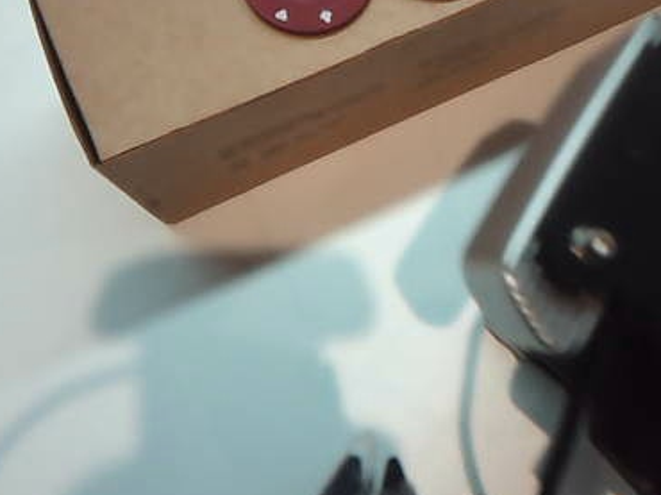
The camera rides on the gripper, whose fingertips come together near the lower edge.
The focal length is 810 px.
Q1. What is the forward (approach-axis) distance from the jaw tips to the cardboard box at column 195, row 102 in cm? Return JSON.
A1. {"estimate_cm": 13.8}

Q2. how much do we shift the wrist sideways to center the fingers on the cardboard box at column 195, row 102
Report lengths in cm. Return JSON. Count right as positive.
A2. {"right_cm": -6.1}

